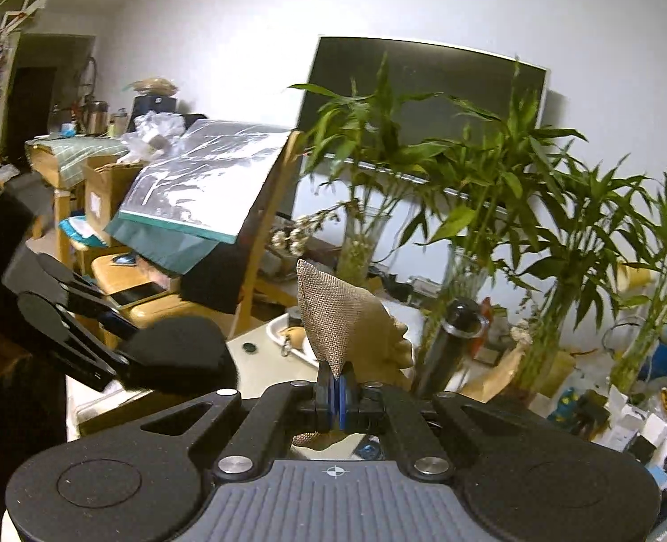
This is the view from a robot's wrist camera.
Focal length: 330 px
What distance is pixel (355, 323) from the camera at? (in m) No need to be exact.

0.13 meters.

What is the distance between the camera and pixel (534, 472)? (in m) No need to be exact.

0.05 meters.

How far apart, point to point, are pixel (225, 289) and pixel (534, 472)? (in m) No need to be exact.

0.92 meters.

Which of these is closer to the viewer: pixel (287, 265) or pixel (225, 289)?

Pixel (225, 289).

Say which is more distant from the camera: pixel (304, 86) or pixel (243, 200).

Pixel (243, 200).

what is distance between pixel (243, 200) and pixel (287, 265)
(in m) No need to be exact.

0.43 meters.

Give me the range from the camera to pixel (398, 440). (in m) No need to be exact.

0.06 meters.

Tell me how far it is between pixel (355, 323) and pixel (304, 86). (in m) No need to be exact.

0.66 meters.

